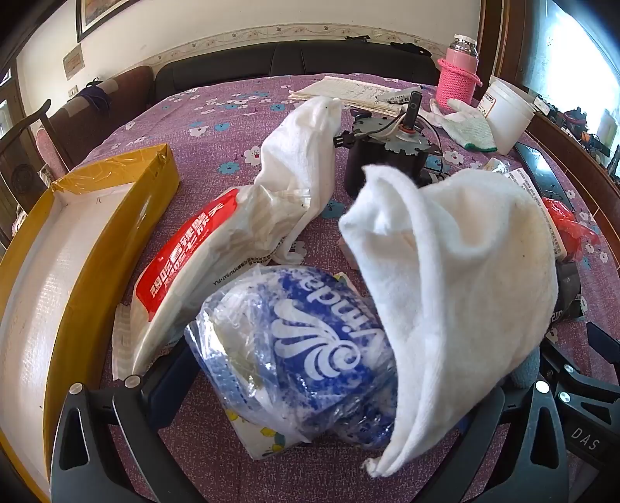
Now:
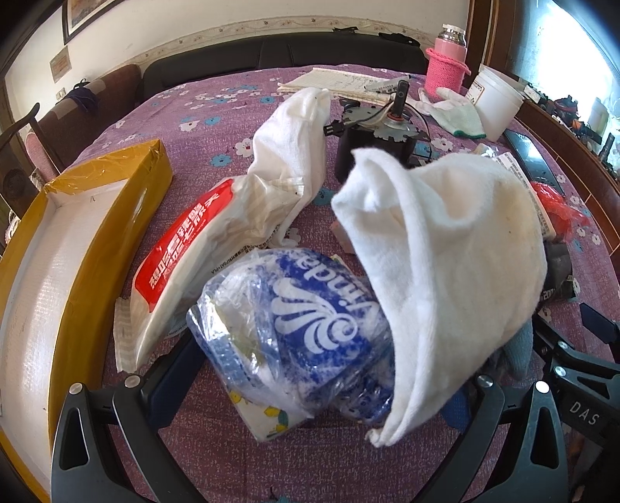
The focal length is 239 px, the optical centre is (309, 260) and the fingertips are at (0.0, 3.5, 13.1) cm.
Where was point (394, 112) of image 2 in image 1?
[406, 124]
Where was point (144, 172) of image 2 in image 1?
[150, 177]
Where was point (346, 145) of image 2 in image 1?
[356, 157]
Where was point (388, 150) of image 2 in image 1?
[400, 167]
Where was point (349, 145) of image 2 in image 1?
[359, 158]
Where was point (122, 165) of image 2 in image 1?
[129, 168]
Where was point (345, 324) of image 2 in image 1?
[347, 351]
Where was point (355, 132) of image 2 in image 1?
[366, 144]
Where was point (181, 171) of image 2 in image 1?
[189, 177]
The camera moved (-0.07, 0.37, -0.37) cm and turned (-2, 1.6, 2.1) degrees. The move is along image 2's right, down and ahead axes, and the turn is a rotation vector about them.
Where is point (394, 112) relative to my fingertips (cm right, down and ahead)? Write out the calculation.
Match in image 1: (406, 124)
Lens distortion: too large to triangulate
Depth by eye ≈ 13.9 cm
Right of the camera ≈ 6.1 cm
Down from the camera ≈ -10.6 cm
From the fingertips = (right, down, depth) − fingertips = (6.1, -10.6, 13.9) − (0.0, 3.5, 13.1) = (6.1, -14.1, 0.8) cm
Is that point where the fingertips would close? no
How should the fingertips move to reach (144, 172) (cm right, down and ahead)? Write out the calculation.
Match in image 1: (150, 177)
Lens distortion: too large to triangulate
Depth by eye ≈ 14.0 cm
Right of the camera ≈ -12.5 cm
Down from the camera ≈ -6.7 cm
From the fingertips = (right, down, depth) − fingertips = (-12.5, -6.7, 14.0) − (0.0, 3.5, 13.1) = (-12.5, -10.2, 0.9) cm
Is that point where the fingertips would close? no
